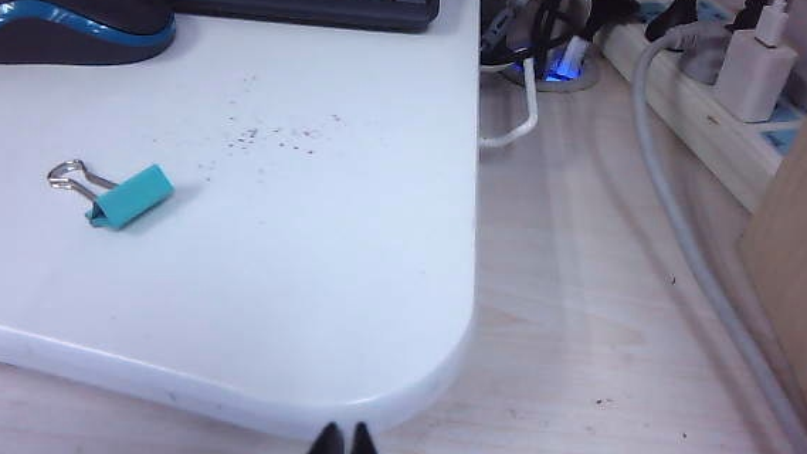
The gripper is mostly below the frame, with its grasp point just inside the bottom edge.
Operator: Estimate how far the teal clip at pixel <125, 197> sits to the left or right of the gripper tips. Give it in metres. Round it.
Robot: left: 0.09
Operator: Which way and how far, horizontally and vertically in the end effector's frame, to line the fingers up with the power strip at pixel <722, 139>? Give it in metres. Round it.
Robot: right: 0.18 / down: 0.09
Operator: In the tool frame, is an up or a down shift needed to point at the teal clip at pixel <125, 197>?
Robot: down
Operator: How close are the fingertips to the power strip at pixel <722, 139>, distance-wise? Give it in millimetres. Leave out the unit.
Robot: 325
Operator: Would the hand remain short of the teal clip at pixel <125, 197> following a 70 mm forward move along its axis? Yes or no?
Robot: Yes
